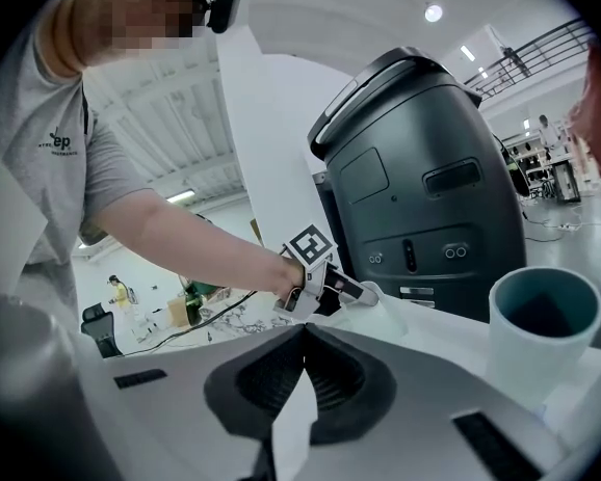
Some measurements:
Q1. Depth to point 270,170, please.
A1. around 0.546 meters

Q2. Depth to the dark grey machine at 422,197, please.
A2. around 0.306 meters

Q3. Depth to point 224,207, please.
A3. around 4.007 meters

